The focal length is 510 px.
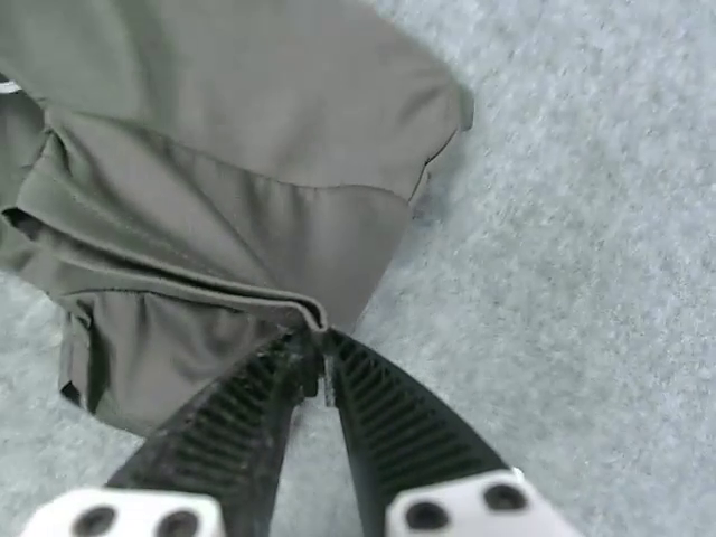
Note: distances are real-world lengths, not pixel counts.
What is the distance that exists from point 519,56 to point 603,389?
20.3 cm

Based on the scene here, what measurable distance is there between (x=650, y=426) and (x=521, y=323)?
0.120 meters

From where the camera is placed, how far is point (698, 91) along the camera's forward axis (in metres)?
0.301

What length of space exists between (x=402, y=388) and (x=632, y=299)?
258mm

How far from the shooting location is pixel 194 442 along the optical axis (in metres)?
0.089

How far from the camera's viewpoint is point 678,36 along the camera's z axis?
29.4 cm

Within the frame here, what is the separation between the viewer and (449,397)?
28.8 centimetres

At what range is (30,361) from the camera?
0.769 ft

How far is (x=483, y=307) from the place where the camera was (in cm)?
28.5

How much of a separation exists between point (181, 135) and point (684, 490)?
38.1 centimetres

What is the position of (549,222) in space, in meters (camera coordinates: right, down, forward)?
(0.113, -0.023, 0.289)

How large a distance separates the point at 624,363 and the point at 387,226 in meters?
0.183

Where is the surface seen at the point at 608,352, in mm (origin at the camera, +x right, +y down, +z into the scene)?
(156, 55, 310)

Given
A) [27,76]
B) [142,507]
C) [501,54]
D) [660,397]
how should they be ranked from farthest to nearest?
[660,397] > [501,54] > [27,76] > [142,507]

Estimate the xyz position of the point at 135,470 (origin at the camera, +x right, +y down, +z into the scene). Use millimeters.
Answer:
(-35, 33, 82)

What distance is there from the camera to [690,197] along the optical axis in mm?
309

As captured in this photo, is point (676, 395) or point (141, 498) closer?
point (141, 498)

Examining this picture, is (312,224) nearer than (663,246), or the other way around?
(312,224)

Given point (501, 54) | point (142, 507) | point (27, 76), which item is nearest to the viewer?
point (142, 507)

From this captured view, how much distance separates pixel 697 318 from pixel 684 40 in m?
0.169

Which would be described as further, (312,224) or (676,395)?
(676,395)

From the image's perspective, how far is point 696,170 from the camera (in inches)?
12.12

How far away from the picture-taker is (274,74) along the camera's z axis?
9.30 inches
